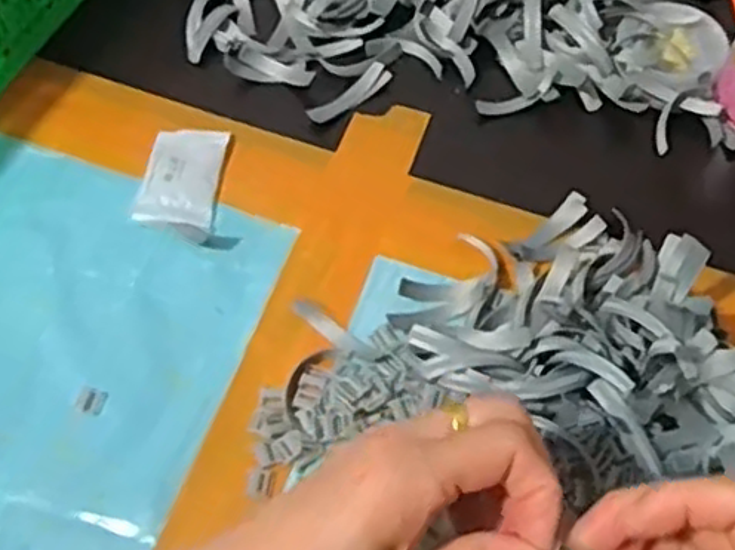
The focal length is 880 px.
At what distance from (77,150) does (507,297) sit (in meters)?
0.254

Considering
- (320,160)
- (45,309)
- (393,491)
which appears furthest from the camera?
(320,160)

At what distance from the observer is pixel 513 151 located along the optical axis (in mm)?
492

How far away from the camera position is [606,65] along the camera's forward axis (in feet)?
1.670

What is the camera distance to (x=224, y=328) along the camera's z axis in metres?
0.434

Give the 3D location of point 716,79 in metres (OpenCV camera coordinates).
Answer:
(0.205, -0.115, 0.507)

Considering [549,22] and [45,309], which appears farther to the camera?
[549,22]

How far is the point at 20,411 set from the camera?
0.410 m

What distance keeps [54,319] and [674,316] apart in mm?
291

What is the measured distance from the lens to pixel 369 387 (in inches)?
16.01

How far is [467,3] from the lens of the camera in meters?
0.526

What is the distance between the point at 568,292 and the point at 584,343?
0.030 meters

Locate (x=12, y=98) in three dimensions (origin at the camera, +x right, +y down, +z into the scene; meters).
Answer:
(-0.204, -0.102, 0.518)

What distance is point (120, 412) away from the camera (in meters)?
0.413

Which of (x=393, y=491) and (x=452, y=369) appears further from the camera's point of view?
(x=452, y=369)

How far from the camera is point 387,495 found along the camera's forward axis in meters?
0.283

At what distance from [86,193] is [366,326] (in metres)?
0.165

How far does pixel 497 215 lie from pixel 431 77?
10.3 cm

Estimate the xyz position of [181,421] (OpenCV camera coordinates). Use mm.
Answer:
(-85, 67, 410)

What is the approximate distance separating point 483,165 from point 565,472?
182mm

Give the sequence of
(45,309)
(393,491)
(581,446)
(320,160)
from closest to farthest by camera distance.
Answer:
(393,491) → (581,446) → (45,309) → (320,160)

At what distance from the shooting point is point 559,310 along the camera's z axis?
0.419 metres

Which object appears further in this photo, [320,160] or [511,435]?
[320,160]
